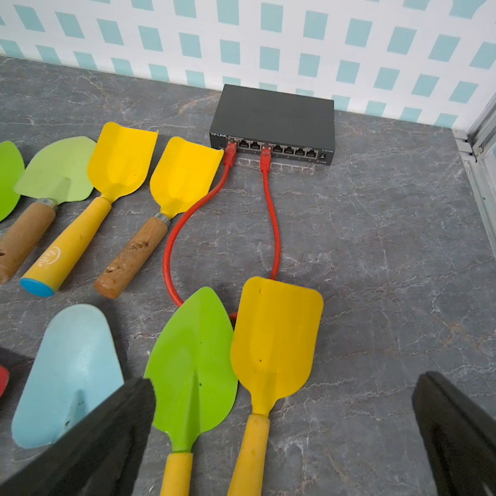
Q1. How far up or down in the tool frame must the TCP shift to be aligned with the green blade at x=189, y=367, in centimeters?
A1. You'd move 10.6 cm down.

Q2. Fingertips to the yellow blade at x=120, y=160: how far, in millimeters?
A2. I estimate 335 mm.

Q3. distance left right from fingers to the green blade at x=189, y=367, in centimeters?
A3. 8.1 cm left or so.

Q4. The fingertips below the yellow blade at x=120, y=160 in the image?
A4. Yes.

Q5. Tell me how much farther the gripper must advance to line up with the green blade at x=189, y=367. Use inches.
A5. Around 4.0 in to go.

